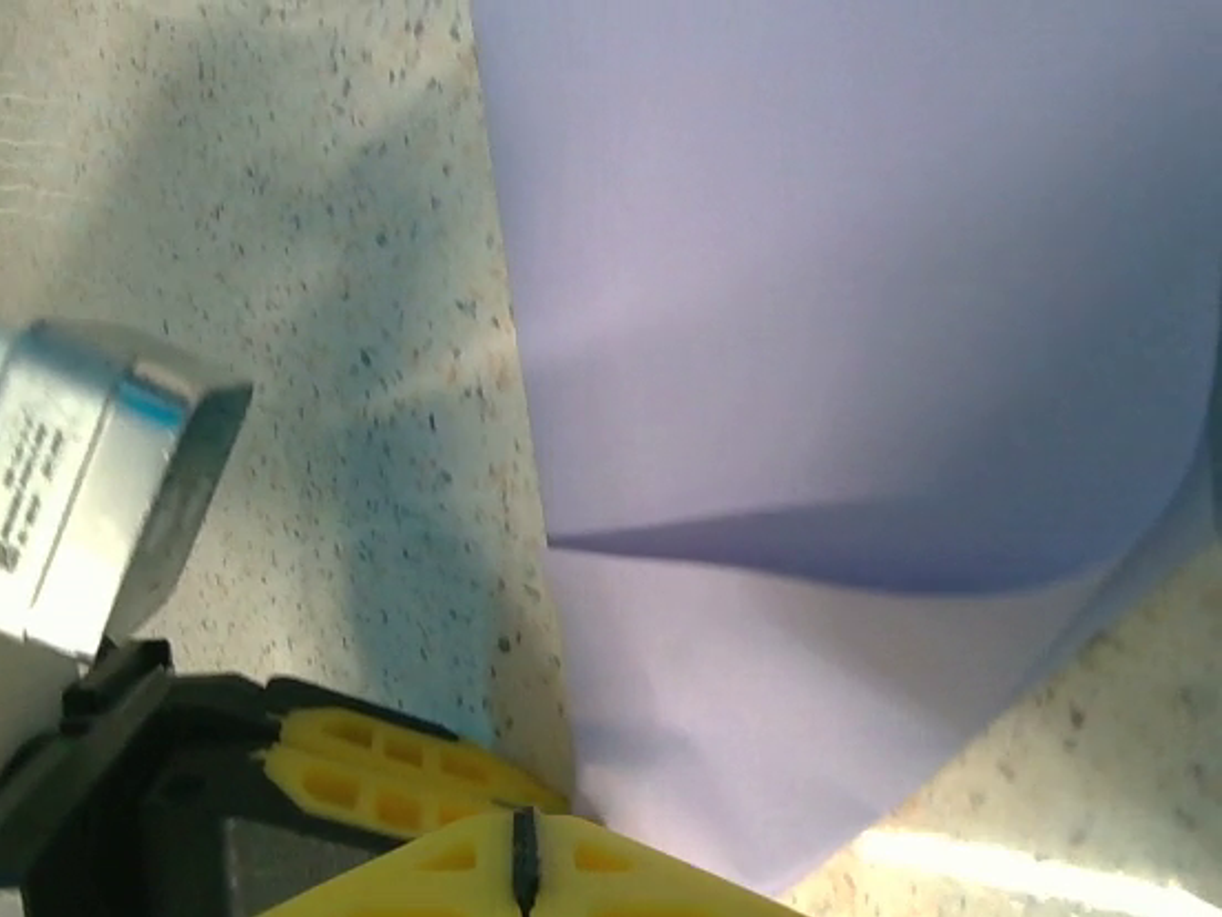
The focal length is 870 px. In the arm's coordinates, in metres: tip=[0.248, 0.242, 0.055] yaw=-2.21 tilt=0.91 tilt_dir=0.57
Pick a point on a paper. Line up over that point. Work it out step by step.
Paper: pixel (864, 275)
Spot straight below the gripper: (795, 741)
Error right in the picture ≈ 0.008 m
Error up in the picture ≈ 0.063 m
Picture right, in the arm's axes = (cos(yaw), sin(yaw)) = (cos(-2.21), sin(-2.21)) = (-0.597, -0.803)
Picture up, in the arm's axes = (-sin(yaw), cos(yaw)) = (0.803, -0.597)
Move = error right × picture right + error up × picture up = 0.008 × (-0.597, -0.803) + 0.063 × (0.803, -0.597) = (0.046, -0.044) m
New position = tip + move = (0.248, 0.242) + (0.046, -0.044) = (0.294, 0.198) m
Length of the move = √(0.046² + (-0.044)²) = 0.064 m
Lined up before the move (within 0.02 m)? 0.064 ≥ 0.02, so no
